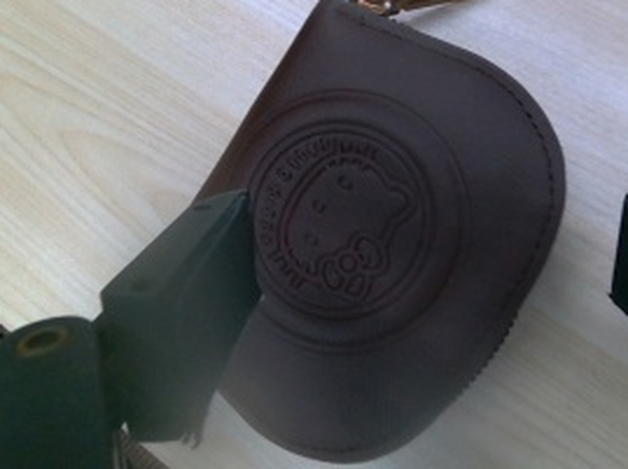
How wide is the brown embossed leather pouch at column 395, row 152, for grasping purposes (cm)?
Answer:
Around 8.4 cm across.
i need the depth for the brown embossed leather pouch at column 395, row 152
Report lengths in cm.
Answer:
Roughly 12.3 cm.
